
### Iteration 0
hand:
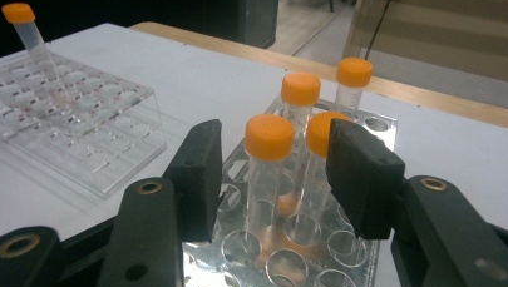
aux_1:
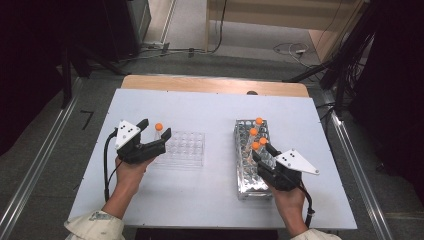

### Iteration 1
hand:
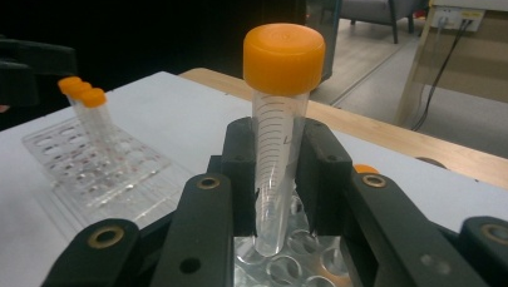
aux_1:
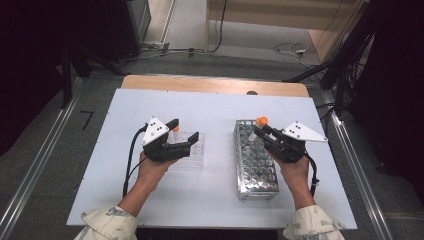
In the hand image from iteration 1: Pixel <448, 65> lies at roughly 1240 millimeters from the camera.
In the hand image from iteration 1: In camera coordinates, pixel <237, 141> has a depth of 82 millimeters.
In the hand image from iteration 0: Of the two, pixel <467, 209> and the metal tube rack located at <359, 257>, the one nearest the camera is pixel <467, 209>.
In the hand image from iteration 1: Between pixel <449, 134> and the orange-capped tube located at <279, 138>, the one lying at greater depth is pixel <449, 134>.
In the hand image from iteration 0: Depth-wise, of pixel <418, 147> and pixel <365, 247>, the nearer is pixel <365, 247>.
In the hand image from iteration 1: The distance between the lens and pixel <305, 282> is 155 millimeters.
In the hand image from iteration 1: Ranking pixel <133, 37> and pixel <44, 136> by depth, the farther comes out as pixel <133, 37>.
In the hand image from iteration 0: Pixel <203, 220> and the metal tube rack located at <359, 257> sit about 90 millimeters from each other.
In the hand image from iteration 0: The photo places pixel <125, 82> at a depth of 255 millimeters.
